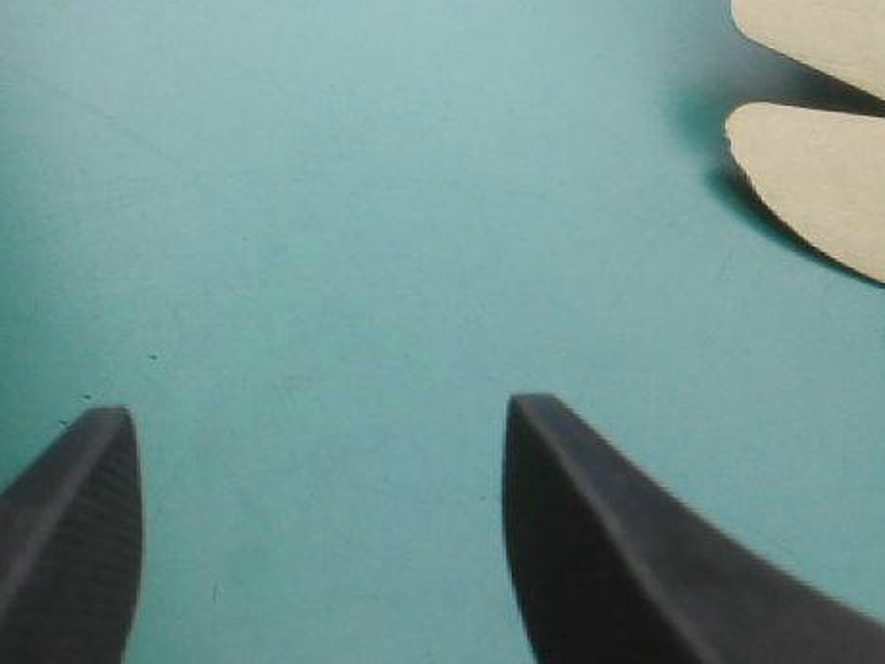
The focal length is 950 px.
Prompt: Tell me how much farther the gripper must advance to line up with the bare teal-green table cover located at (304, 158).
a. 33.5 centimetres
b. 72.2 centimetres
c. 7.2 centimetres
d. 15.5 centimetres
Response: a. 33.5 centimetres

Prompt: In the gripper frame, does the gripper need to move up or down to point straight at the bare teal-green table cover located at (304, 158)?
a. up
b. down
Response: b. down

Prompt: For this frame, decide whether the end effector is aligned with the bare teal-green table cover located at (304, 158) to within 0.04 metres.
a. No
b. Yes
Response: a. No

